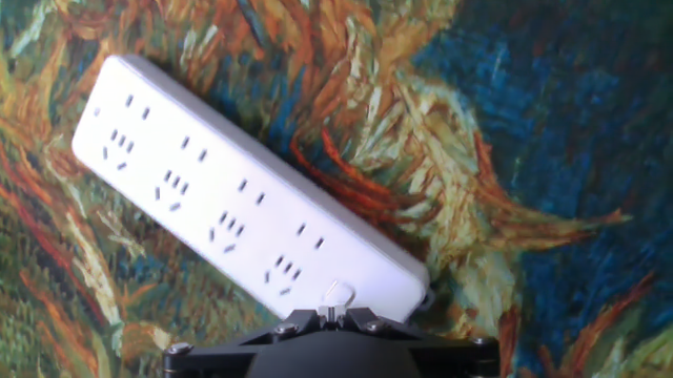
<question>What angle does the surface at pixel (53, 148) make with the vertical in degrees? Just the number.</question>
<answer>90</answer>
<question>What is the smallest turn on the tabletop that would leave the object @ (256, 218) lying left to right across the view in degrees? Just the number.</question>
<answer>33</answer>
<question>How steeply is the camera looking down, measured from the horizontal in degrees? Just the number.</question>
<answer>67</answer>
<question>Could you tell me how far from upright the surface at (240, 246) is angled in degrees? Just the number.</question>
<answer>90</answer>
